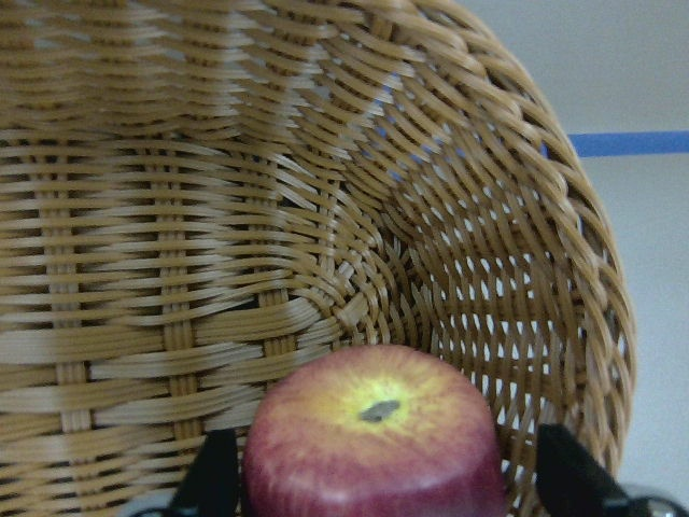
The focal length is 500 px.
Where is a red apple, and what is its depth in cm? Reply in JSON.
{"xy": [374, 431], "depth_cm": 13.5}
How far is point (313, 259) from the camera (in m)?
0.18
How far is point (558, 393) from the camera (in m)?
0.16
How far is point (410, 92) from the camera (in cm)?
14.5
